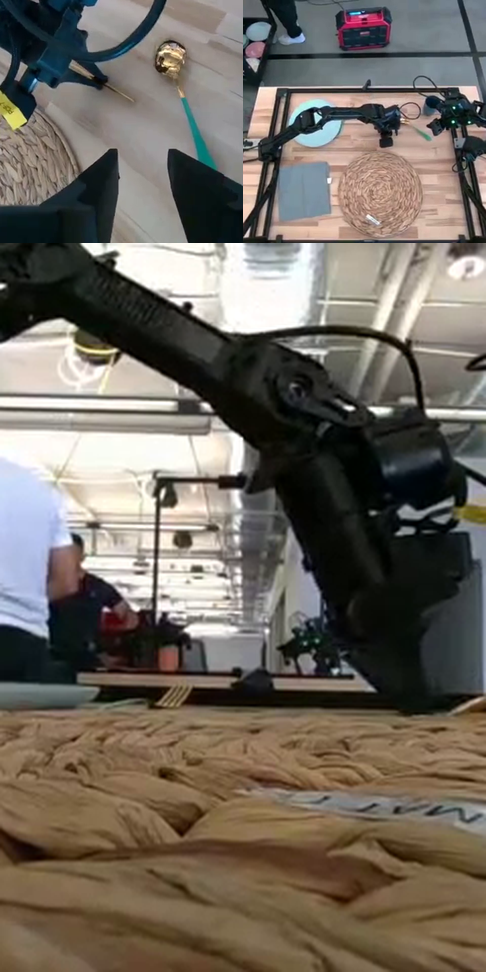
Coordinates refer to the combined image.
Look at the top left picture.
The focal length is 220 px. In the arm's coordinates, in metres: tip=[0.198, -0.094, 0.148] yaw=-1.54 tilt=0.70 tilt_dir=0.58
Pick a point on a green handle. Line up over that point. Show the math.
Green handle: pixel (196, 132)
Where the gripper would land: (189, 167)
Gap right in the image ~ 0.011 m
Gap up in the image ~ 0.039 m
Image right, in the arm's axes = (cos(yaw), sin(yaw)) = (cos(-1.54), sin(-1.54)) = (0.031, -1.000)
Image up, in the arm's axes = (-sin(yaw), cos(yaw)) = (1.000, 0.031)
Move = gap right * image right + gap up * image up = 0.011 * (0.031, -1.000) + 0.039 * (1.000, 0.031) = (0.039, -0.010) m
New position = tip + move = (0.198, -0.094) + (0.039, -0.010) = (0.237, -0.104) m
Length of the move = sqrt(0.039**2 + (-0.010)**2) = 0.040 m
Lined up before moving (within 0.02 m)? 0.040 >= 0.02, so no
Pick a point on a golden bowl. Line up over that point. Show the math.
Golden bowl: pixel (169, 57)
Where the gripper would land: (189, 167)
Gap right in the image ~ -0.014 m
Gap up in the image ~ 0.133 m
Image right, in the arm's axes = (cos(yaw), sin(yaw)) = (cos(-1.54), sin(-1.54)) = (0.031, -1.000)
Image up, in the arm's axes = (-sin(yaw), cos(yaw)) = (1.000, 0.031)
Move = gap right * image right + gap up * image up = -0.014 * (0.031, -1.000) + 0.133 * (1.000, 0.031) = (0.133, 0.018) m
New position = tip + move = (0.198, -0.094) + (0.133, 0.018) = (0.331, -0.076) m
Length of the move = sqrt(0.133**2 + 0.018**2) = 0.134 m
Lined up before moving (within 0.02 m)? 0.134 >= 0.02, so no
